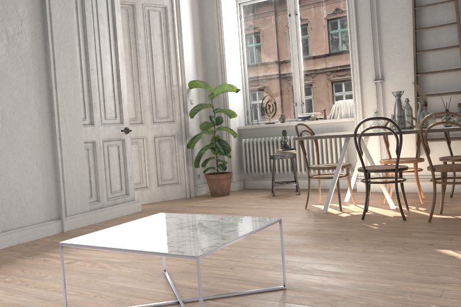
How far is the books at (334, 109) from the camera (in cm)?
654.7
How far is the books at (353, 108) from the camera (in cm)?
642.1
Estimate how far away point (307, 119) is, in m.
6.753
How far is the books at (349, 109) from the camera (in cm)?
645.9
